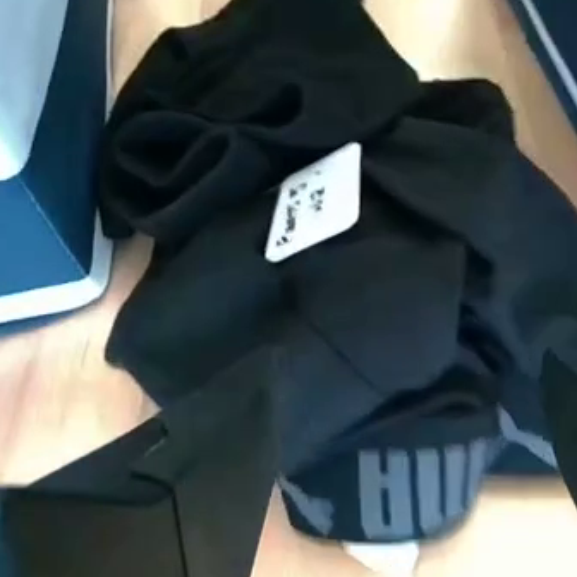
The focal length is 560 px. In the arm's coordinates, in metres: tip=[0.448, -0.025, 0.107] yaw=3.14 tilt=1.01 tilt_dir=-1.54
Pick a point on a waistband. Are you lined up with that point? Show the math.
Waistband: at (382, 481)
Going straight down, the gripper lands at: (412, 504)
Gap right in the picture ≈ -0.009 m
Gap up in the picture ≈ 0.005 m
Picture right, in the arm's axes = (cos(yaw), sin(yaw)) = (cos(3.14), sin(3.14)) = (-1.000, 0.002)
Picture up, in the arm's axes = (-sin(yaw), cos(yaw)) = (-0.002, -1.000)
Move = gap right * picture right + gap up * picture up = -0.009 * (-1.000, 0.002) + 0.005 * (-0.002, -1.000) = (0.009, -0.005) m
Goal = tip + move = (0.448, -0.025) + (0.009, -0.005) = (0.457, -0.030) m
Length of the move = sqrt(0.009^2 + (-0.005)^2) = 0.010 m
Lined up (within 0.02 m)? 0.010 < 0.02, so yes
